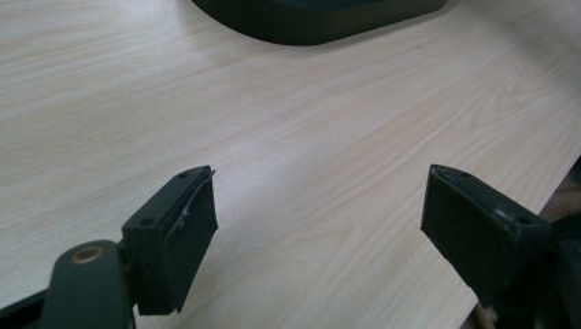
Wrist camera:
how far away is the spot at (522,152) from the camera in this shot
It's roughly 22.3 cm from the lens.
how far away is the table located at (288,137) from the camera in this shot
It's roughly 16.8 cm from the lens.
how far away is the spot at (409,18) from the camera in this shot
It's roughly 26.6 cm from the lens.
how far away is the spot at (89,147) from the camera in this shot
It's roughly 13.4 cm from the lens.
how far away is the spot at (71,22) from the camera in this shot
It's roughly 16.2 cm from the lens.
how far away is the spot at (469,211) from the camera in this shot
It's roughly 7.9 cm from the lens.
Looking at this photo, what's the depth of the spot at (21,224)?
11.3 cm.
